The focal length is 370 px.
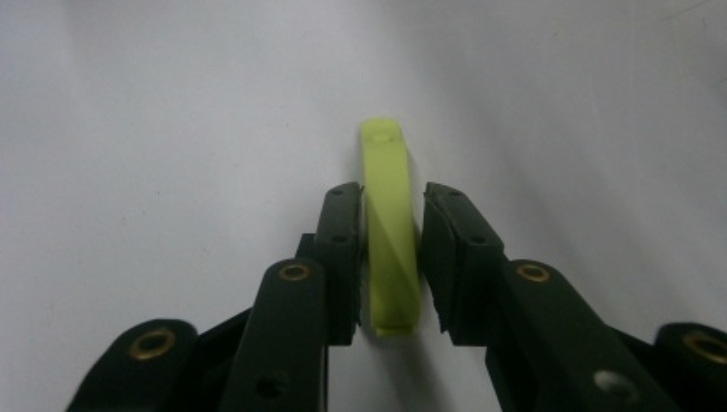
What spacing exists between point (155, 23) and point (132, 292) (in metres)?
0.10

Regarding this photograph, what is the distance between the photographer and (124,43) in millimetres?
138

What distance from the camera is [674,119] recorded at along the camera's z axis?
4.95 inches

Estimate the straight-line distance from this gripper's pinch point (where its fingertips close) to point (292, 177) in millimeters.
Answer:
36

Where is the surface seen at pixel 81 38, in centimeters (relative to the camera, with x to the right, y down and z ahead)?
(-10.5, -6.3, 13.9)

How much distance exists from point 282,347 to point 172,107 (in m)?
0.11

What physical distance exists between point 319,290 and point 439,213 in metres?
0.03

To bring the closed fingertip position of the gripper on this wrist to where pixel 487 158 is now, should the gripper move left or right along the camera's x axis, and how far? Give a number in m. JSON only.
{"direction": "right", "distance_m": 0.032}

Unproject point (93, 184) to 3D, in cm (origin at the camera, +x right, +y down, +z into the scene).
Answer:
(-8.6, -0.7, 11.8)

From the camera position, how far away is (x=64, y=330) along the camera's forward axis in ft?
0.34

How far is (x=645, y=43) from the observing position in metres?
0.14

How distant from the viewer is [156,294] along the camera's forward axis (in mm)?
107

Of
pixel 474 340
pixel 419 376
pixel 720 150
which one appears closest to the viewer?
pixel 474 340

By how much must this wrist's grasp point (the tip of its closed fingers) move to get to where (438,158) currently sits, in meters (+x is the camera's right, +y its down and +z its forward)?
(0.016, -0.022, 0.009)

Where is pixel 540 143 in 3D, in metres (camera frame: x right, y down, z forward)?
(0.059, -0.021, 0.123)

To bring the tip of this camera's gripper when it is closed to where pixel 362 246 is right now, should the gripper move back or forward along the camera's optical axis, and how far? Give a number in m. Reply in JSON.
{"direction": "back", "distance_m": 0.024}

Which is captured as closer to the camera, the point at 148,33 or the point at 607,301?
the point at 607,301

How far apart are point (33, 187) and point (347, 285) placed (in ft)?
0.37

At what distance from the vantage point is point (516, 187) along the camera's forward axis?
4.63 inches

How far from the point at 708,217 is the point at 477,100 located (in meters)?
0.08

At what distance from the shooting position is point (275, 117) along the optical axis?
12.7cm

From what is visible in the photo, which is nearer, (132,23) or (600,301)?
(600,301)

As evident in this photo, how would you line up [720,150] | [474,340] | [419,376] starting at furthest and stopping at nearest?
[720,150] → [419,376] → [474,340]

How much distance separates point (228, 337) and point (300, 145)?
0.239ft

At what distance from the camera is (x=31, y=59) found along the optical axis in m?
0.14

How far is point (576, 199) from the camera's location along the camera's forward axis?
0.381ft

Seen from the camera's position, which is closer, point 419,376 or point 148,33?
point 419,376
